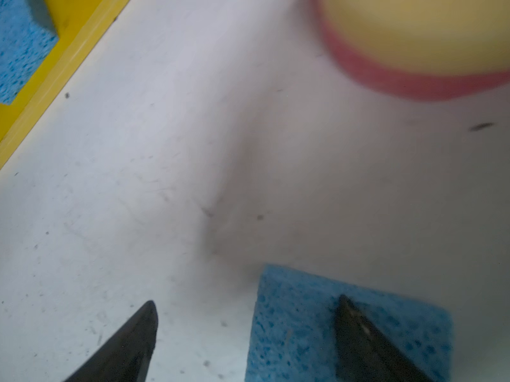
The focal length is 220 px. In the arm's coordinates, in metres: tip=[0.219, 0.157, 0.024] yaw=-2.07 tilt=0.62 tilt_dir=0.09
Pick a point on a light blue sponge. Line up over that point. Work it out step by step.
Light blue sponge: at (306, 330)
Where the gripper would land: (252, 304)
Offset right in the image ~ 0.025 m
Offset up in the image ~ -0.007 m
Image right, in the arm's axes = (cos(yaw), sin(yaw)) = (cos(-2.07), sin(-2.07)) = (-0.479, -0.878)
Image up, in the arm's axes = (-sin(yaw), cos(yaw)) = (0.878, -0.479)
Move = offset right * image right + offset up * image up = 0.025 * (-0.479, -0.878) + (-0.007) * (0.878, -0.479) = (-0.018, -0.019) m
Target = tip + move = (0.219, 0.157) + (-0.018, -0.019) = (0.201, 0.138) m
Length of the move = sqrt((-0.018)**2 + (-0.019)**2) = 0.026 m
Lined up already (within 0.02 m)? 0.026 >= 0.02, so no
